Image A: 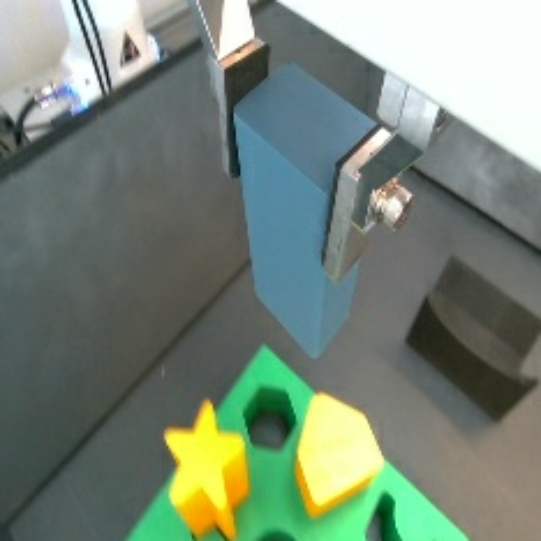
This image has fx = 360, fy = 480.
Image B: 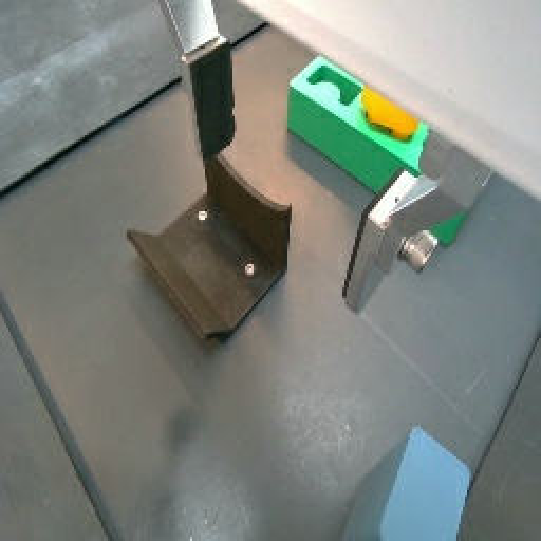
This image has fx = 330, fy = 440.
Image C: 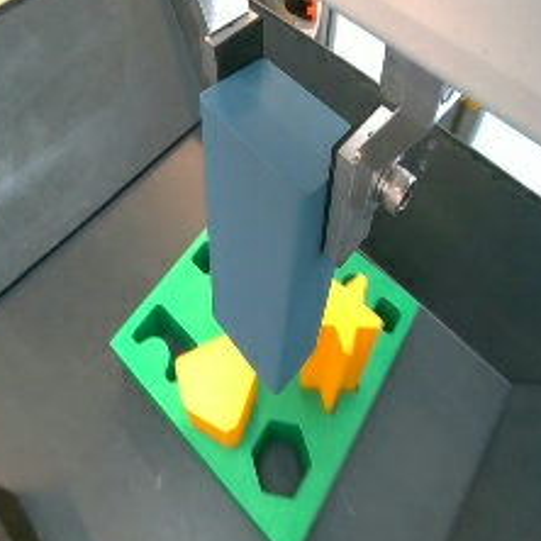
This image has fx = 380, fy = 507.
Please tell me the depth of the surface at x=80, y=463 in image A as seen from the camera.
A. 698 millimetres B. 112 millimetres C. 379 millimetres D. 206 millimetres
C
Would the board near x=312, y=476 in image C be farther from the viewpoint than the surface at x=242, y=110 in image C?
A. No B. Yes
B
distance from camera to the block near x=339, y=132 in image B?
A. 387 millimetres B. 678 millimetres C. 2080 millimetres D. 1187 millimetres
A
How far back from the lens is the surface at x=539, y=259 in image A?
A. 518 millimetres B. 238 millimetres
A
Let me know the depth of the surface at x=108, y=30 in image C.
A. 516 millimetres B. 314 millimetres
A
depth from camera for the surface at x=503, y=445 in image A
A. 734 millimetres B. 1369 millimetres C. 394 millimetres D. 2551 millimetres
C
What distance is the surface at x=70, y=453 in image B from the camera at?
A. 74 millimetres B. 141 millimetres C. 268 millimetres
C
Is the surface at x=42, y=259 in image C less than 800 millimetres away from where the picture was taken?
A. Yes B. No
A
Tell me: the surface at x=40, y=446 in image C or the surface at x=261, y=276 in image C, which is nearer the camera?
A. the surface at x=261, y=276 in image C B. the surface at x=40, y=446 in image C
A
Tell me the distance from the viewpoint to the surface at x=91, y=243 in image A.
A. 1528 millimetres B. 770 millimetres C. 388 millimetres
C
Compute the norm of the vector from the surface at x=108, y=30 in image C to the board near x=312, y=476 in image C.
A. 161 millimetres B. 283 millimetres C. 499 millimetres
C
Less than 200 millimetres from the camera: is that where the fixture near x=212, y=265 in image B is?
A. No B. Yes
A
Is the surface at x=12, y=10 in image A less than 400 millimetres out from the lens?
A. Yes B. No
B
